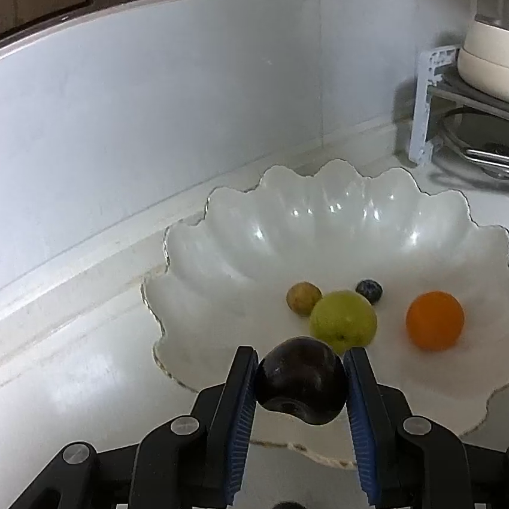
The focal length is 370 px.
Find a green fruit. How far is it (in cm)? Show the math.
Location: (342, 320)
Edge pixels: (318, 302), (371, 340)
Apparent size = √((371 − 318)² + (340 − 302)²) = 65 px
True size ≈ 4.6 cm
Depth = focal length × true size ÷ apparent size = 370 × 4.6 ÷ 65 = 26.2 cm
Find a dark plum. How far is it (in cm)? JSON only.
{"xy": [302, 379], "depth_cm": 10.2}
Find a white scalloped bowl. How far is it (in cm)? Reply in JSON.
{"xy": [335, 227], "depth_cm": 35.5}
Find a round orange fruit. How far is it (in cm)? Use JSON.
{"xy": [435, 317], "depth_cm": 25.3}
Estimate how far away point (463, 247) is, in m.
0.307
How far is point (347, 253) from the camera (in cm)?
34.6
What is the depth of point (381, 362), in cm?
26.2
